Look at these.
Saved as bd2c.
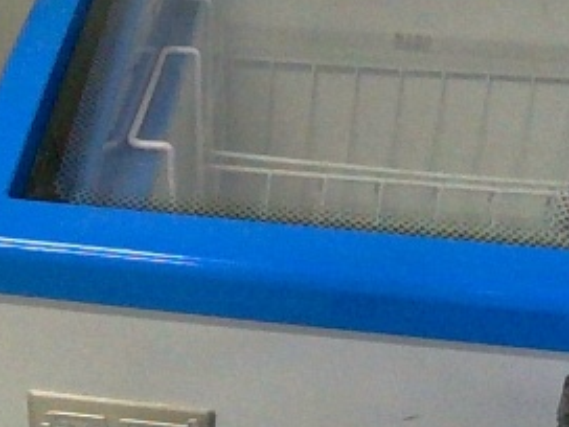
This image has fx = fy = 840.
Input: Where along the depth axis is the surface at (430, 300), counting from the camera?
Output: 27.4 centimeters
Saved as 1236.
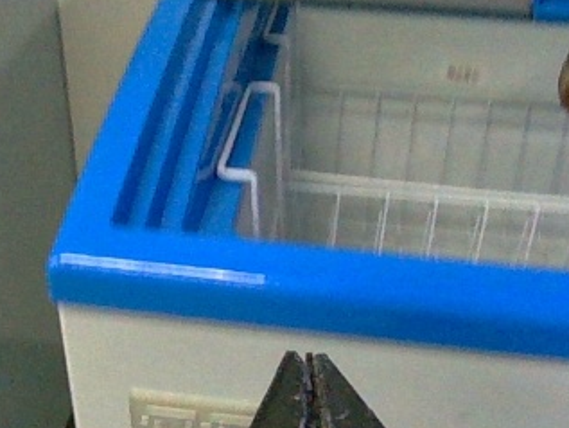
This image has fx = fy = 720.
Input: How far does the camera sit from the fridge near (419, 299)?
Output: 26.3 centimeters
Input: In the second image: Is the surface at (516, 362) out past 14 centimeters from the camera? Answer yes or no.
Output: Yes
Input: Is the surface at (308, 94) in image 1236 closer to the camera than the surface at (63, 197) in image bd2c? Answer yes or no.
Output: No
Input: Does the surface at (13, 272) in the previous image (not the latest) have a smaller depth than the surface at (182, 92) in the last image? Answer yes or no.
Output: Yes
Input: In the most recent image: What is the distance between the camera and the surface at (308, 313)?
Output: 27.0 centimeters
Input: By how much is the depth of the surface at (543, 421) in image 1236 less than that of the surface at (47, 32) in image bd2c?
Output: 7.2 centimeters
